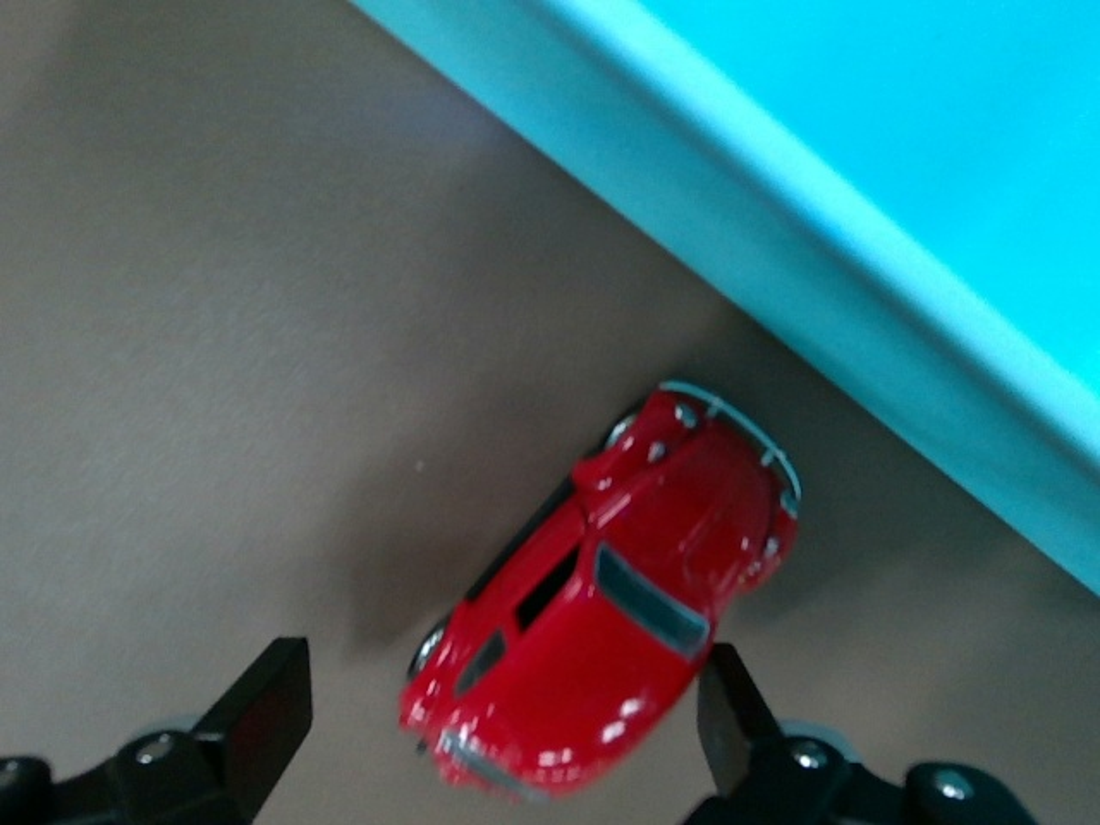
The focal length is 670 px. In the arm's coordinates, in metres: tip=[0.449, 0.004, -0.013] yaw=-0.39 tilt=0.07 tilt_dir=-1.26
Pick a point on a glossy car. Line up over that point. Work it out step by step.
Glossy car: pixel (581, 635)
Where the gripper would land: (510, 657)
Gap right in the picture ~ 0.014 m
Gap up in the picture ~ 0.021 m
Picture right, in the arm's axes = (cos(yaw), sin(yaw)) = (cos(-0.39), sin(-0.39)) = (0.925, -0.380)
Picture up, in the arm's axes = (-sin(yaw), cos(yaw)) = (0.380, 0.925)
Move = gap right * picture right + gap up * picture up = 0.014 * (0.925, -0.380) + 0.021 * (0.380, 0.925) = (0.021, 0.014) m
Target = tip + move = (0.449, 0.004) + (0.021, 0.014) = (0.470, 0.018) m
Distance to move = sqrt(0.021**2 + 0.014**2) = 0.025 m
Lined up before moving (within 0.02 m)? 0.025 >= 0.02, so no
